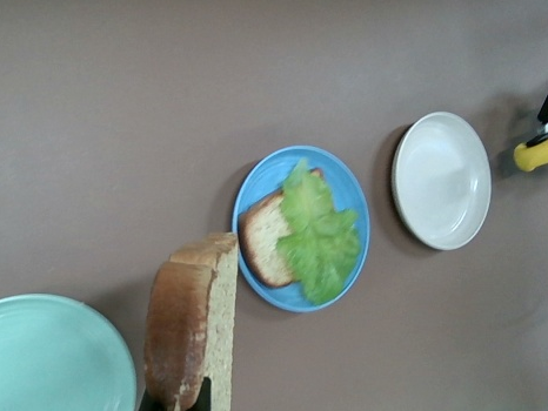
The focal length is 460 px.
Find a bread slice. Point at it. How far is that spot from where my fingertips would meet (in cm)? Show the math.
Where the fingertips would meet: pixel (177, 402), depth ≈ 16.4 cm
Bread slice: pixel (264, 224), depth ≈ 52.9 cm
Forward = object depth - fingertip depth = 52.9 - 16.4 = 36.5 cm
Right of the fingertips ≈ 7.7 cm
Down from the fingertips ≈ -6.9 cm
Total distance = √(forward² + right² + down²) = √(36.5² + 7.7² + (-6.9)²) = 37.9 cm
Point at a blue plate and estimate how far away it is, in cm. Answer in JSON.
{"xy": [33, 365], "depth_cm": 43.4}
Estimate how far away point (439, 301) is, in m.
0.680
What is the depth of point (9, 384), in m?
0.425
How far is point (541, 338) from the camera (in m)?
0.786
